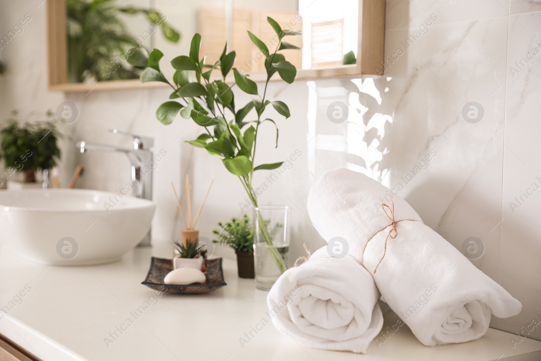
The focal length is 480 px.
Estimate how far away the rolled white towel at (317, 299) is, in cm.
68.9
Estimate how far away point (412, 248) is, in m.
0.712
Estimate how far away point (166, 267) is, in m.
1.017
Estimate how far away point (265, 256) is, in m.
1.009
